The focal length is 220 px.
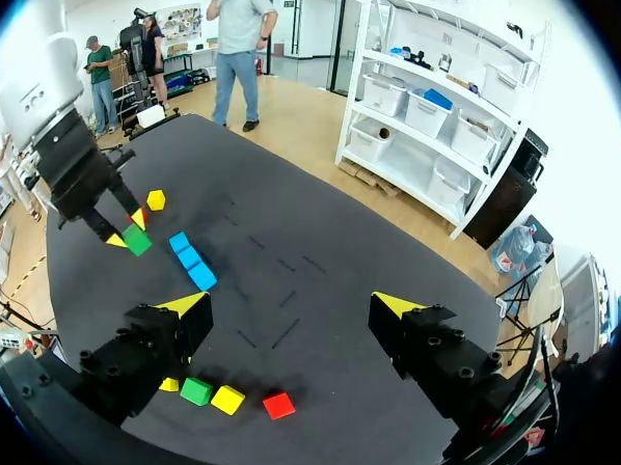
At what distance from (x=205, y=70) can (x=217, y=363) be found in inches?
162.95

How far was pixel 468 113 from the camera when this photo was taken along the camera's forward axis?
1109 mm

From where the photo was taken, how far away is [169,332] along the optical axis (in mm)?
62

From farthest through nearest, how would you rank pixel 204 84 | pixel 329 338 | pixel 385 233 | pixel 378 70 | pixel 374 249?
1. pixel 204 84
2. pixel 378 70
3. pixel 385 233
4. pixel 374 249
5. pixel 329 338

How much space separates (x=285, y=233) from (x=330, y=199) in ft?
0.424

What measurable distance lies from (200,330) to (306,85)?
12.563 feet

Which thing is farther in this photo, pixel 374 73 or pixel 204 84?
pixel 204 84

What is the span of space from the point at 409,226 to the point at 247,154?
1223mm

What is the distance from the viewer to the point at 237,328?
0.923ft

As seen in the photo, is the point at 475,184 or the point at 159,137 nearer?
the point at 159,137

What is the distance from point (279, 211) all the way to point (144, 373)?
39.2 centimetres

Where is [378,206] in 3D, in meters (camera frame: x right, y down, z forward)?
(0.478, -0.182, 1.486)

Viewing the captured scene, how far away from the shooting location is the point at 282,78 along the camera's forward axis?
3221 mm

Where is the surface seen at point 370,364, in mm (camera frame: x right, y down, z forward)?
(88, 192, 268)

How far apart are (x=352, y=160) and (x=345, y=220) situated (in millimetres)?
1305

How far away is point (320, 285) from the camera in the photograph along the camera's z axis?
0.340 metres

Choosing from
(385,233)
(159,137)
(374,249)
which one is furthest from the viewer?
(159,137)

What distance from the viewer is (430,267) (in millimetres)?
379

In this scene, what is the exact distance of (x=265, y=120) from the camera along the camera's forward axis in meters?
2.089

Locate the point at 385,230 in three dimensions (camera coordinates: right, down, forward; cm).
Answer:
(15.0, -0.2, 42.1)

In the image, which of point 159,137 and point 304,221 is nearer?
point 304,221

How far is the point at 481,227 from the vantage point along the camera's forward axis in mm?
1279

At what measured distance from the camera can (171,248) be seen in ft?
1.122
